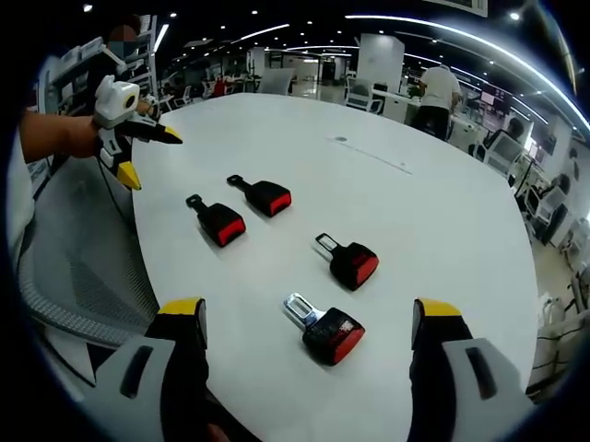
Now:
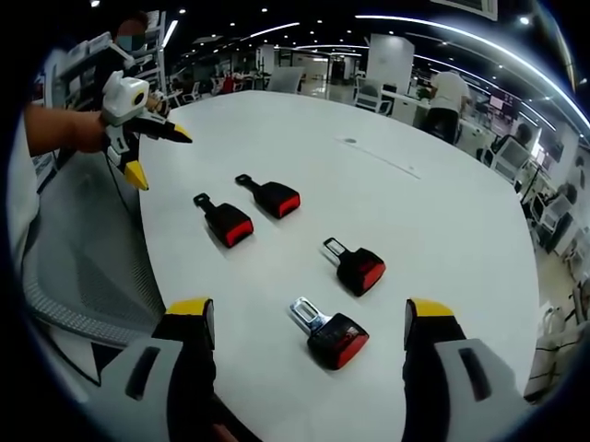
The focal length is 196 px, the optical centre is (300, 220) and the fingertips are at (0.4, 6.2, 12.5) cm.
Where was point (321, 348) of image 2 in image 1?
[316, 344]
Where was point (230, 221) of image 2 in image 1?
[222, 220]
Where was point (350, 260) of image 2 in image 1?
[343, 254]
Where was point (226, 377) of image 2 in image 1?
[223, 378]
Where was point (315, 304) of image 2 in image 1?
[309, 299]
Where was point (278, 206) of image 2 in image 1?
[270, 205]
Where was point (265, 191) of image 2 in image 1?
[256, 191]
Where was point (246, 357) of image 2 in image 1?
[241, 356]
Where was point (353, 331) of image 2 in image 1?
[348, 325]
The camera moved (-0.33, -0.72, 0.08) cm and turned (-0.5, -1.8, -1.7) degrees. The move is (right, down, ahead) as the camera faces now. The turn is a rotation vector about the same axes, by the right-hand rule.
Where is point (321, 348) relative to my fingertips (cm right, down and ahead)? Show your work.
Same point in image 1: (316, 344)
Lens distortion: too large to triangulate
Depth by eye: about 15.9 cm
Right of the camera: about 2.1 cm
Down from the camera: about 12.4 cm
From the fingertips = (right, down, depth) - fingertips = (2.1, 12.4, 15.9) - (0.4, 6.2, 12.5) = (1.7, 6.2, 3.4) cm
Between the fingers? no
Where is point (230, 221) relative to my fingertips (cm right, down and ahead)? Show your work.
Same point in image 1: (222, 220)
Lens distortion: small
Corrected for the turn = (222, 220) rotated by (0.5, 1.8, 1.7) degrees = (229, 216)
Parallax in y = 216 - 221 = -5 px, too small to triangulate
Depth by eye: about 26.6 cm
Right of the camera: about -10.0 cm
Down from the camera: about 0.2 cm
From the fingertips = (right, down, depth) - fingertips = (-10.0, 0.2, 26.6) - (0.4, 6.2, 12.5) = (-10.4, -6.0, 14.1) cm
Between the fingers? no
